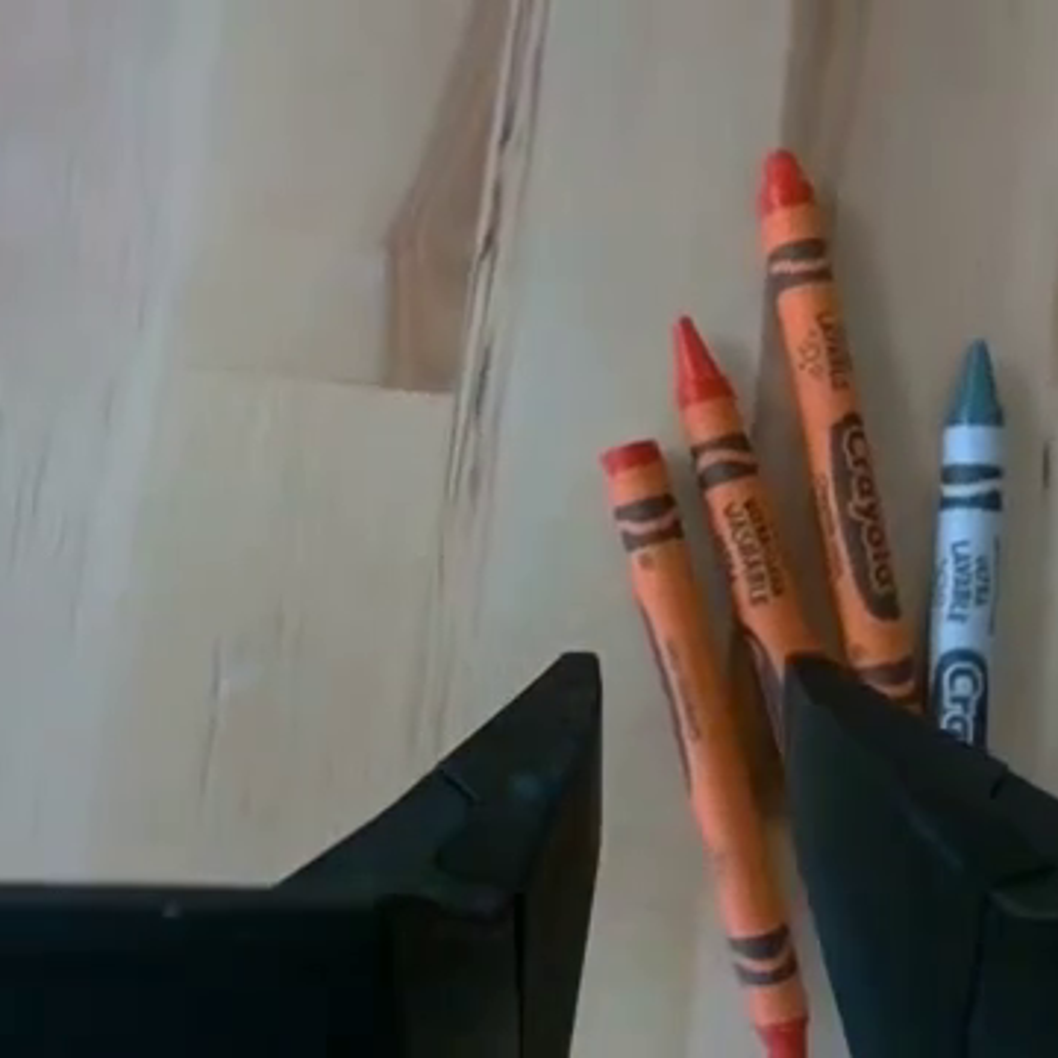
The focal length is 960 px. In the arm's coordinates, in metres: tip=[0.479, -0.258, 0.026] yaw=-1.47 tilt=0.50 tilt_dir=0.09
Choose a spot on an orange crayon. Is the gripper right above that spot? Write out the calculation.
Orange crayon: pixel (736, 498)
Where the gripper would land: (688, 699)
Gap right in the picture ≈ 0.007 m
Gap up in the picture ≈ 0.027 m
Picture right, in the arm's axes = (cos(yaw), sin(yaw)) = (cos(-1.47), sin(-1.47)) = (0.101, -0.995)
Picture up, in the arm's axes = (-sin(yaw), cos(yaw)) = (0.995, 0.101)
Move = gap right * picture right + gap up * picture up = 0.007 * (0.101, -0.995) + 0.027 * (0.995, 0.101) = (0.028, -0.004) m
Goal = tip + move = (0.479, -0.258) + (0.028, -0.004) = (0.507, -0.262) m
Length of the move = sqrt(0.028^2 + (-0.004)^2) = 0.028 m
Lined up (within 0.02 m)? 0.028 >= 0.02, so no
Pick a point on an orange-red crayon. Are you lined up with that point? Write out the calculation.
Orange-red crayon: pixel (645, 504)
Where the gripper would land: (688, 699)
Gap right in the picture ≈ -0.006 m
Gap up in the picture ≈ 0.027 m
Picture right, in the arm's axes = (cos(yaw), sin(yaw)) = (cos(-1.47), sin(-1.47)) = (0.101, -0.995)
Picture up, in the arm's axes = (-sin(yaw), cos(yaw)) = (0.995, 0.101)
Move = gap right * picture right + gap up * picture up = -0.006 * (0.101, -0.995) + 0.027 * (0.995, 0.101) = (0.026, 0.009) m
Goal = tip + move = (0.479, -0.258) + (0.026, 0.009) = (0.505, -0.249) m
Length of the move = sqrt(0.026^2 + 0.009^2) = 0.028 m
Lined up (within 0.02 m)? 0.028 >= 0.02, so no
